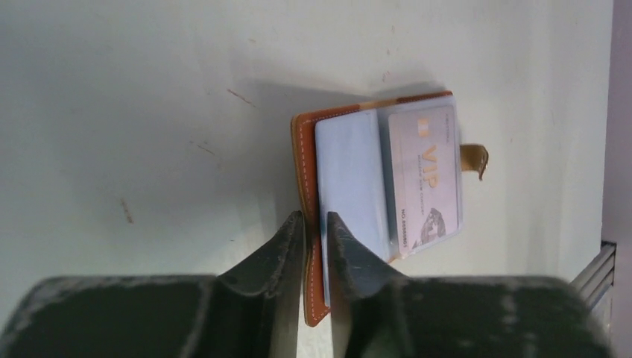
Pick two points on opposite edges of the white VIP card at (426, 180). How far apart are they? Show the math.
True span ≈ 8.8 cm
Opposite edges: (421, 109), (432, 244)
Apparent span = √((432 - 421)² + (244 - 109)²) = 135 px
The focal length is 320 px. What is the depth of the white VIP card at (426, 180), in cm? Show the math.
Distance = focal length · true span / apparent span = 320 · 8.8 / 135 = 20.9 cm
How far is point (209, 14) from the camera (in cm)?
13.5
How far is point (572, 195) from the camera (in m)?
0.414
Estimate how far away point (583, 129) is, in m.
0.418
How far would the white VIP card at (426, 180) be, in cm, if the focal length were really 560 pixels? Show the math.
Distance = focal length · true span / apparent span = 560 · 8.8 / 135 = 36.5 cm
